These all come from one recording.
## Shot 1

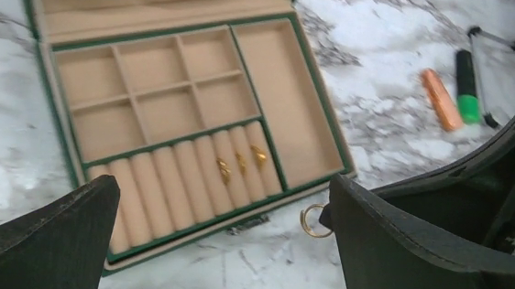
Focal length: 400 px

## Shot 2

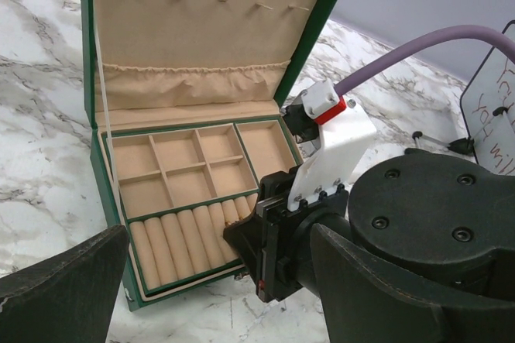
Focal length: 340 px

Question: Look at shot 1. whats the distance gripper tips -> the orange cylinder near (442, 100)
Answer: around 44.0 cm

